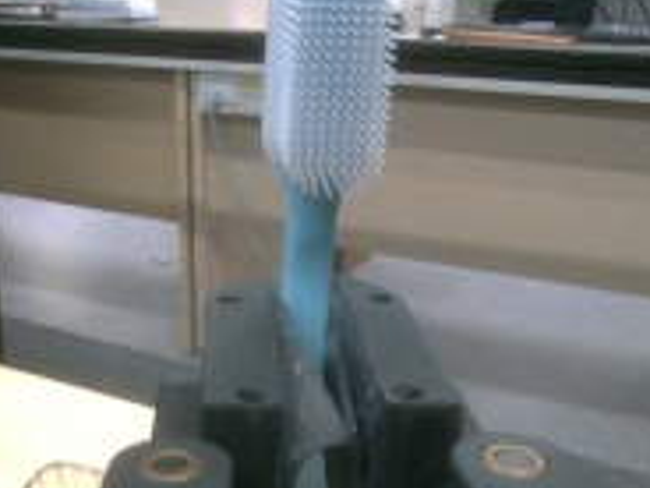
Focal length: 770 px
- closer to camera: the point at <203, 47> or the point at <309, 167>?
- the point at <309, 167>
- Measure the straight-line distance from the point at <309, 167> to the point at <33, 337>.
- approx. 190 cm
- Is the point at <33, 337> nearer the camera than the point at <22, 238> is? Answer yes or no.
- yes
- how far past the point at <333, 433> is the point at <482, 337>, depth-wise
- approx. 185 cm
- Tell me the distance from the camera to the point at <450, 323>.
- approx. 199 cm
